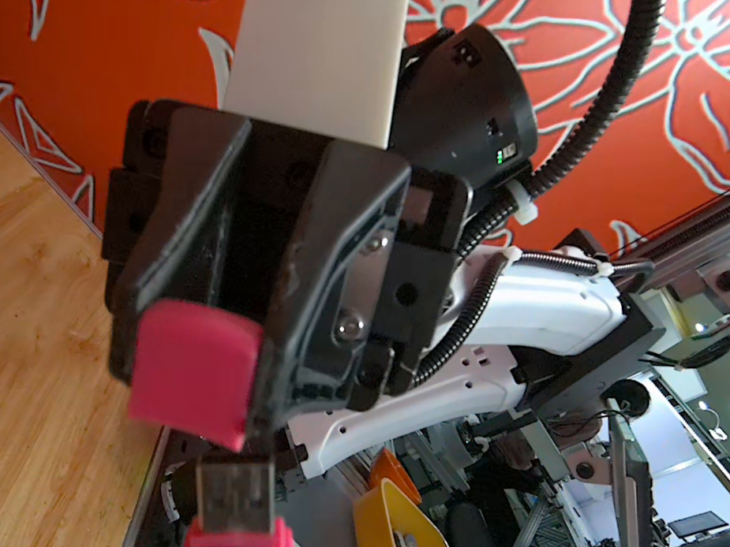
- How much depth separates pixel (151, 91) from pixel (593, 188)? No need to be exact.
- 12cm
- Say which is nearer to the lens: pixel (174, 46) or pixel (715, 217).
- pixel (174, 46)
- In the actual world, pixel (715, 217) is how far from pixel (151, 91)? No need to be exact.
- 69cm
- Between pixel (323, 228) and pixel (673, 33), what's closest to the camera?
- pixel (323, 228)
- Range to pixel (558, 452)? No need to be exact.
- 56cm
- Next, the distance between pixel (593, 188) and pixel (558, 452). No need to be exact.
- 33cm
